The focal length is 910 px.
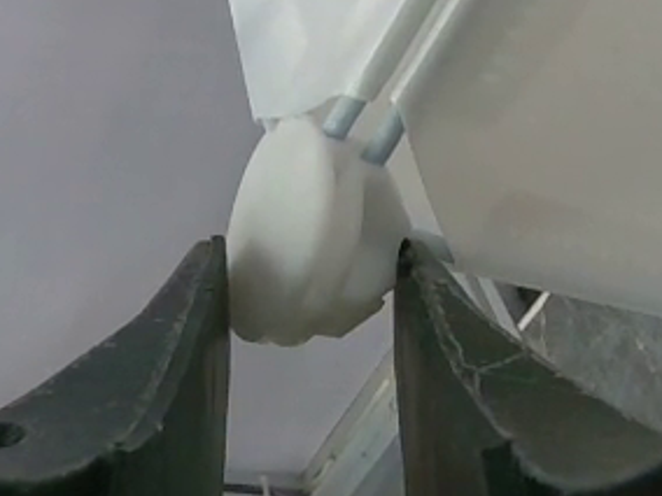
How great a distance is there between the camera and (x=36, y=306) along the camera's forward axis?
0.600 metres

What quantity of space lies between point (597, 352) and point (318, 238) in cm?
42.0

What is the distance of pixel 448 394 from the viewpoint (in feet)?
0.299

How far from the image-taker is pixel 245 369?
68.3 centimetres

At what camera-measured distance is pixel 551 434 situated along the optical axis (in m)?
0.076

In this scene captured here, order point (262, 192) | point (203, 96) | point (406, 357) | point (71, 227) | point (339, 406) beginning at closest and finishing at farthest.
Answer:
point (406, 357) → point (262, 192) → point (203, 96) → point (71, 227) → point (339, 406)

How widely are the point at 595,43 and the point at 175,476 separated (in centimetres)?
8.5

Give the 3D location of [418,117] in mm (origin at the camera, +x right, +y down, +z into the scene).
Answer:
(12, -19, 128)

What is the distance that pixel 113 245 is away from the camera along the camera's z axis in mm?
577

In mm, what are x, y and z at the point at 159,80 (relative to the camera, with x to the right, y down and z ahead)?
(-96, -94, 503)

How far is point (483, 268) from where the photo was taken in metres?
0.152

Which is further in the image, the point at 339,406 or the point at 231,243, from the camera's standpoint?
the point at 339,406

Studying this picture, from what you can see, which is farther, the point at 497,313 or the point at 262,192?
the point at 497,313

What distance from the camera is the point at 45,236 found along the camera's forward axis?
1.844 ft

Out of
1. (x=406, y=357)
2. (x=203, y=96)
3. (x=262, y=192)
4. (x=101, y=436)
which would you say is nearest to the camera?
(x=101, y=436)

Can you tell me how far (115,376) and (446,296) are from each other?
44 mm

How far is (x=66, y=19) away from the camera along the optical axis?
18.41 inches

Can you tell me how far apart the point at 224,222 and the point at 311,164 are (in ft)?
1.499

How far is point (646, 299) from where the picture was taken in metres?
0.165

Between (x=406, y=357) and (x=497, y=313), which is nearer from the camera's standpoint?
(x=406, y=357)

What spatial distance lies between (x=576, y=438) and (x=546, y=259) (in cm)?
8.2

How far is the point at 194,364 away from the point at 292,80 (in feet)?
0.213

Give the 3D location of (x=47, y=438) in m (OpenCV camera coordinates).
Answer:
(-0.023, 0.015, 0.074)
